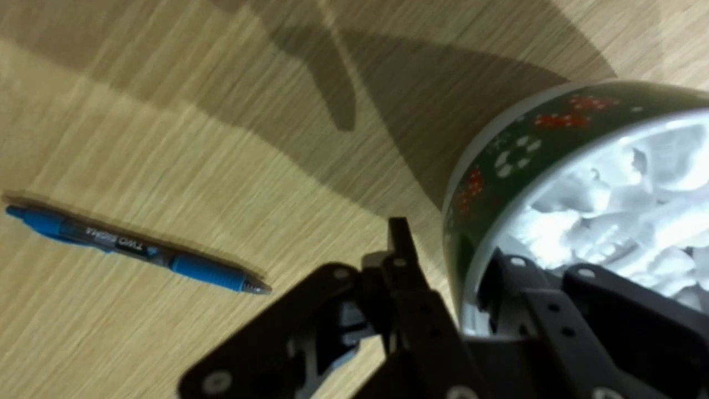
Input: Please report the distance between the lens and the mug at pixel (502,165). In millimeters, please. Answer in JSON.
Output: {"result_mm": 131}
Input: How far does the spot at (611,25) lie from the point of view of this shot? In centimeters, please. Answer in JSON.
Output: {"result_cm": 16.8}
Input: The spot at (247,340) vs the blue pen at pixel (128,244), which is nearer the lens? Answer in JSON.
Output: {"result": "spot at (247,340)"}
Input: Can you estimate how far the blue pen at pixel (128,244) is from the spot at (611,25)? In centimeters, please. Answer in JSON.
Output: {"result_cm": 25.1}
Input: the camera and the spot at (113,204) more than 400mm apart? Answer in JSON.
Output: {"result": false}
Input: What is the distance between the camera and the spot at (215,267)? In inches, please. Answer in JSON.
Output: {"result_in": 8.8}
